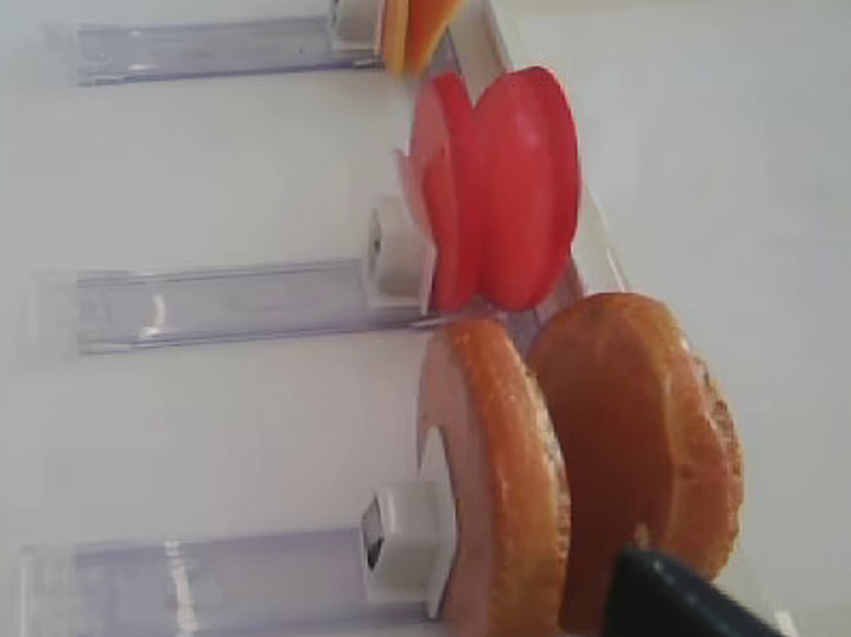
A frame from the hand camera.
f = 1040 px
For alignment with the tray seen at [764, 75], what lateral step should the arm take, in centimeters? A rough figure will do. 22 centimeters to the right
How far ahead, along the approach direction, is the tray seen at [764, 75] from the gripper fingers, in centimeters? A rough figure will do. about 38 centimeters
